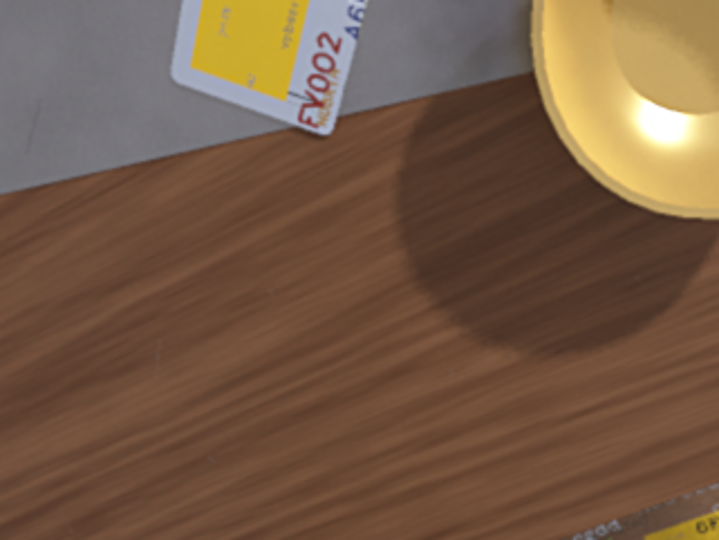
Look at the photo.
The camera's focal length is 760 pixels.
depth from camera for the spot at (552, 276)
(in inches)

That's 10.5 in.

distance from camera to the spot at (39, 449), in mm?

The depth is 320 mm.

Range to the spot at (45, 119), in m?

0.275 m from the camera.

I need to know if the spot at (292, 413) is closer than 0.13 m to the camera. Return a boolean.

False

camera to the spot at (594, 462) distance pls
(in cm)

Looks like 28.6 cm.

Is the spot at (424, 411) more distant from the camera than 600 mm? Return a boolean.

False

